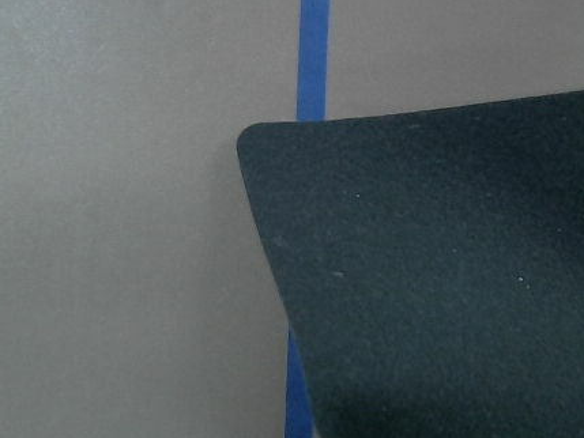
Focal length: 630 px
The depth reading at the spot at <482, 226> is 208 mm.
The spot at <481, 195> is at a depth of 209 mm.
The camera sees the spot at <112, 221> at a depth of 227 mm.
